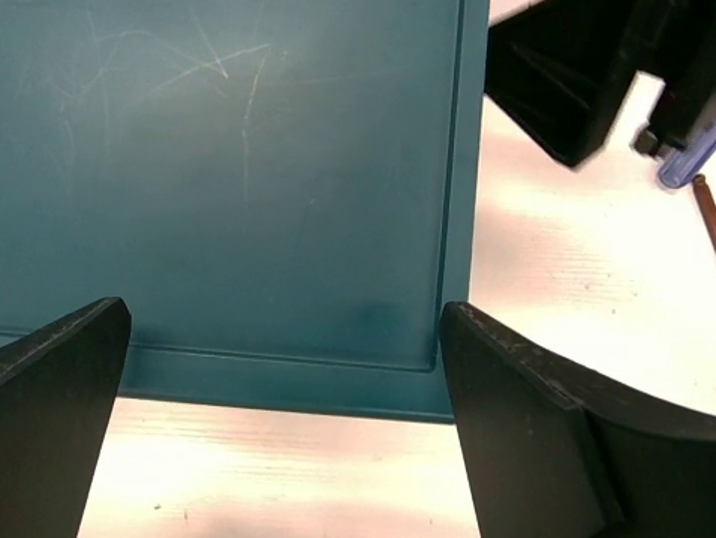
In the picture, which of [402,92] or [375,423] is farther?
[375,423]

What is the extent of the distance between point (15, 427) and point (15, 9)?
4.97 inches

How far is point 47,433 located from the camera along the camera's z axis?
0.100 metres

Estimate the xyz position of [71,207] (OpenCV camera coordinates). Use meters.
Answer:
(-0.080, -0.017, 0.155)

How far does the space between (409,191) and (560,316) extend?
0.284m

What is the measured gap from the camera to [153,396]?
15.7 cm

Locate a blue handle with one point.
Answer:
[695, 150]

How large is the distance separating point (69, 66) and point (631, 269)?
388 mm

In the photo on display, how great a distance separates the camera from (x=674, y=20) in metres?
0.174

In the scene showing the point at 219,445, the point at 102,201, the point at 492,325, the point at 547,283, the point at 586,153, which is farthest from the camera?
the point at 547,283

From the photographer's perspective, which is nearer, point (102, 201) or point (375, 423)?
point (102, 201)

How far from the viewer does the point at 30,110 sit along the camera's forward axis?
6.07 inches

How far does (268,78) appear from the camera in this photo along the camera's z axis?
164 mm

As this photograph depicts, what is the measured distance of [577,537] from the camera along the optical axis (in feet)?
0.273

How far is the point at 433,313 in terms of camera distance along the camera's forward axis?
0.170 metres

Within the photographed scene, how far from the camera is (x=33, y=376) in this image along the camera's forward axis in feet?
0.309

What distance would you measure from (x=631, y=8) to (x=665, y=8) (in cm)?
1.7

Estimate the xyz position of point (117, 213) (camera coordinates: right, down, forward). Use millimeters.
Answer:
(-67, -15, 157)
